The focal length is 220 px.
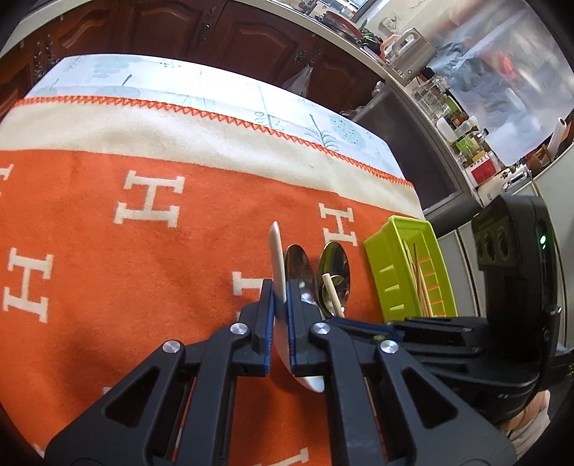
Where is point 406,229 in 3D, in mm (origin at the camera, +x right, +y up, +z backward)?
(154, -6, -242)

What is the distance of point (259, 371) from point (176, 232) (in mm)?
104

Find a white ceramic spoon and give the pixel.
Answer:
(278, 258)

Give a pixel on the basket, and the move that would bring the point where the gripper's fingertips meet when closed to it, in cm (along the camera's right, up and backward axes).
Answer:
(405,267), offset (11.4, -0.4, -4.7)

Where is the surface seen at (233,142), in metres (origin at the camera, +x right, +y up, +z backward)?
(-0.046, 0.078, -0.195)

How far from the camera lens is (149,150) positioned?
0.481 feet

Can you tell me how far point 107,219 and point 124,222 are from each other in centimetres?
1.3

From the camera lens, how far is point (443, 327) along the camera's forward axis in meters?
0.113

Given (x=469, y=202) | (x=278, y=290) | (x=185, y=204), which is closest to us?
(x=278, y=290)

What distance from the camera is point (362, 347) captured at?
7.0 centimetres

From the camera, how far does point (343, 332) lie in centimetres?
7.6

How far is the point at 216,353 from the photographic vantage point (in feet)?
0.214

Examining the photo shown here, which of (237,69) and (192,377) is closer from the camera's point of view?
(192,377)

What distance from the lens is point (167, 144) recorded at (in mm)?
158

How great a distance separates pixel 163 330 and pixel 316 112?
1.183 feet

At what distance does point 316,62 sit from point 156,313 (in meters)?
0.914

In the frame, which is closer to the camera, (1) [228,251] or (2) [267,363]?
(2) [267,363]

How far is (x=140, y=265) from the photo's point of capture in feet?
0.373

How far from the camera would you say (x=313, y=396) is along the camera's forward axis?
0.417 ft
